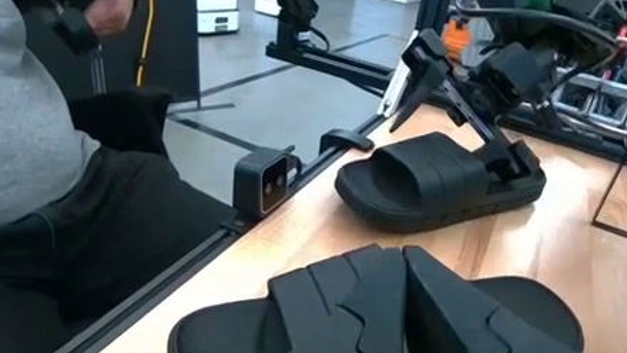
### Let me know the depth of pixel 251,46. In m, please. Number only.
3.28

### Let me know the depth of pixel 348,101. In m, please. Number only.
2.64

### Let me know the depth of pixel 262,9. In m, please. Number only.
3.82

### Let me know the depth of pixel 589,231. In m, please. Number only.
0.44

